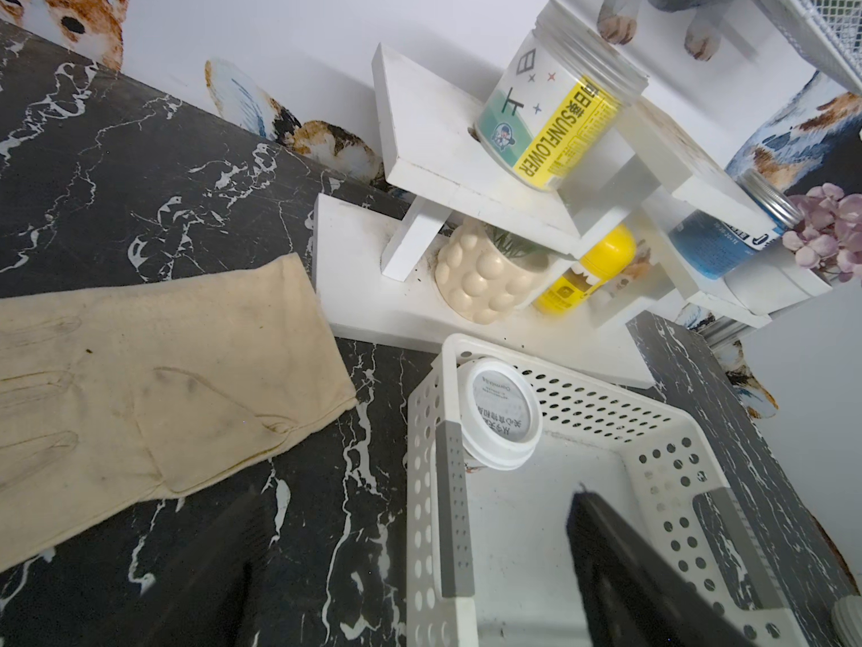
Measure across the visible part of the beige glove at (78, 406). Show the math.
True size ≈ 12.4 cm
Endpoints: (31, 296), (122, 508)
Size in the image = √((122 − 31)² + (508 − 296)²) = 231 px
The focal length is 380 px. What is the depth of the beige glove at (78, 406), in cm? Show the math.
Depth = focal length × true size ÷ size in the image = 380 × 12.4 ÷ 231 = 20.4 cm
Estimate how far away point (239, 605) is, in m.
0.095
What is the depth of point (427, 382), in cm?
27.9
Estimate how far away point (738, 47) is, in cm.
41.7
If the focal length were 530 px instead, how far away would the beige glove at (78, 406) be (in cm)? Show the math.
Depth = focal length × true size ÷ size in the image = 530 × 12.4 ÷ 231 = 28.5 cm
